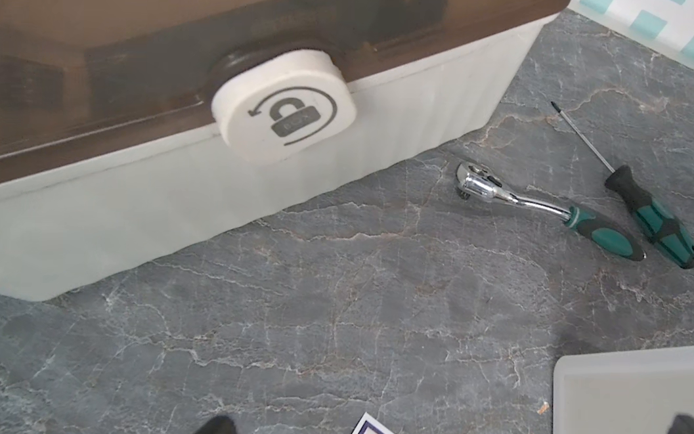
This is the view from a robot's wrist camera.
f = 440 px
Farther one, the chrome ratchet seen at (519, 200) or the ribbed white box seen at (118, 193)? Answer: the chrome ratchet
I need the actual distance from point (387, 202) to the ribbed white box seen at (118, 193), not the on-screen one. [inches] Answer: 6.4in
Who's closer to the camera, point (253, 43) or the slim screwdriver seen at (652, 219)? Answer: point (253, 43)
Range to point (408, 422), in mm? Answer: 267mm
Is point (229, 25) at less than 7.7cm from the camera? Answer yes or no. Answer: no
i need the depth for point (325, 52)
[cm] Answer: 17.3cm
